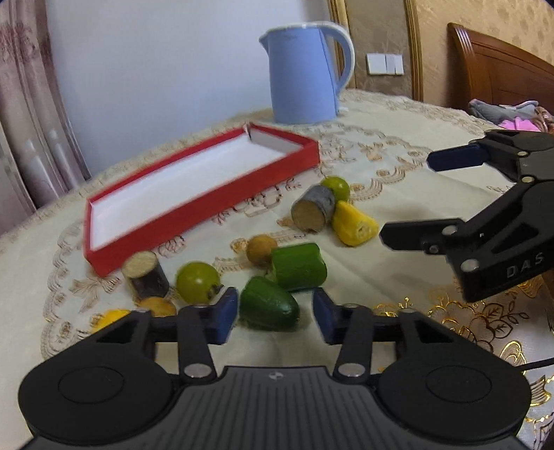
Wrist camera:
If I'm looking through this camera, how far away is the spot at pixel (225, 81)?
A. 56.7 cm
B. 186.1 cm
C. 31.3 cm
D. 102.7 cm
D
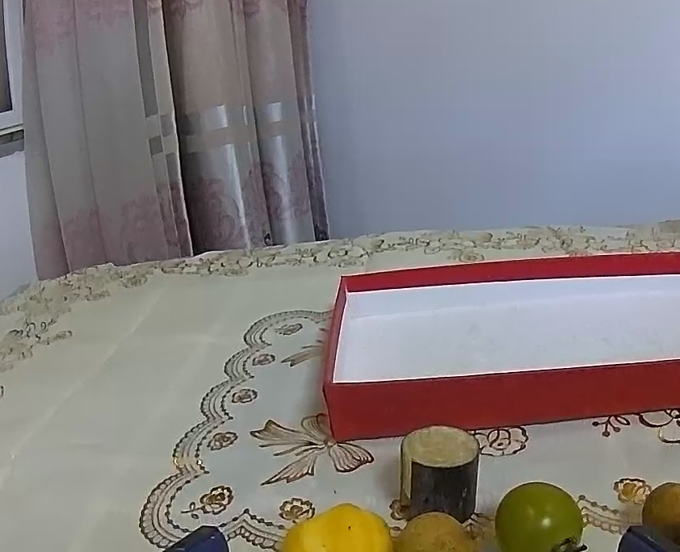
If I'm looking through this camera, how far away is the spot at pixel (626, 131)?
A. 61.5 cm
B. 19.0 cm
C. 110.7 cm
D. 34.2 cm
C
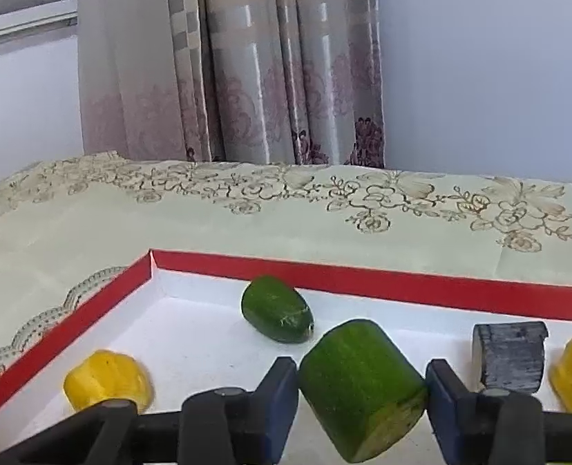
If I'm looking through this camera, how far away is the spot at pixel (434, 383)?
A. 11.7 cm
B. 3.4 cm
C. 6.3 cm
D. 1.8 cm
A
